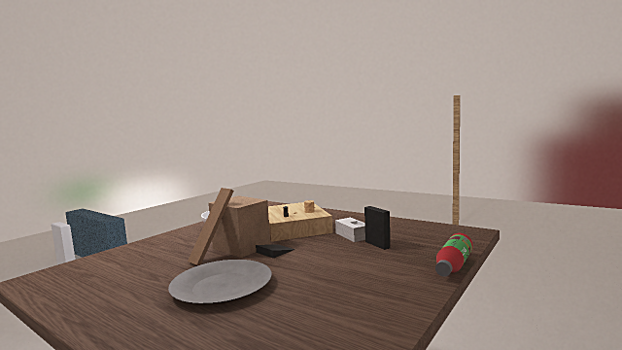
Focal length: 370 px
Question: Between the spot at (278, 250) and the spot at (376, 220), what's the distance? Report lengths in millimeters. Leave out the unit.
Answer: 260

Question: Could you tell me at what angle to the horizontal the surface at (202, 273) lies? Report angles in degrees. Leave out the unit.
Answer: 18

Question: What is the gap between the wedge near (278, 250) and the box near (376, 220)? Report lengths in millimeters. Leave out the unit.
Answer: 190

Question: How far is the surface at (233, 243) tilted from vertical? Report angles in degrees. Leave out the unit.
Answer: 0

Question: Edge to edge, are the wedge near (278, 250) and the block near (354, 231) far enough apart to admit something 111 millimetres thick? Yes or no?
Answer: yes

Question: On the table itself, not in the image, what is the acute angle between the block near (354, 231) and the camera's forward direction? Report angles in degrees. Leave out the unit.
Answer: 26

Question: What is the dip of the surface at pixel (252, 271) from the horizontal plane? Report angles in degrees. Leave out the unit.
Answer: 19

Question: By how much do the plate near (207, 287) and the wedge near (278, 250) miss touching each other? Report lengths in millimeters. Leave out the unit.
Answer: 69

